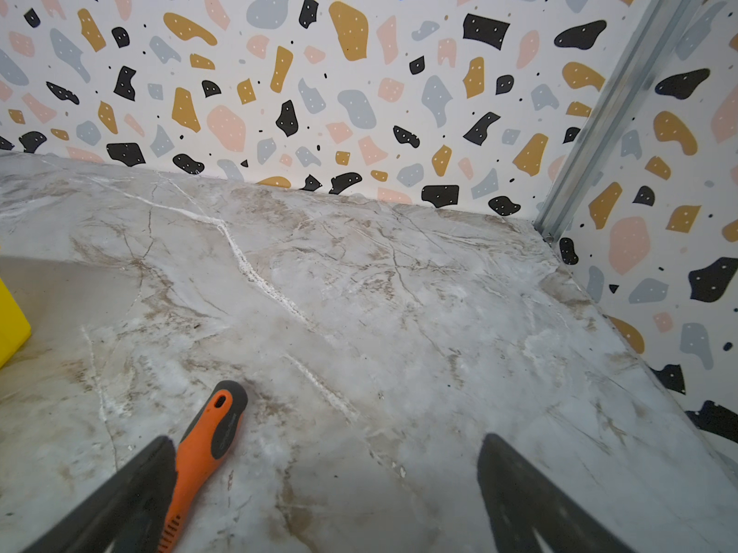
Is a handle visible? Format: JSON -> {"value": true}
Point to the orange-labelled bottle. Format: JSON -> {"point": null}
